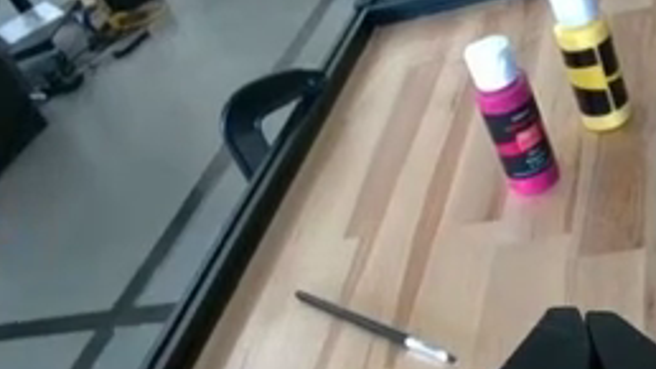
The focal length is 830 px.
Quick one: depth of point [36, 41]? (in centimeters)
426.5
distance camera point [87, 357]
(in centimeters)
222.9
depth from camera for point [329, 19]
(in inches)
137.4
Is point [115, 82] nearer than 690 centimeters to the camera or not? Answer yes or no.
yes
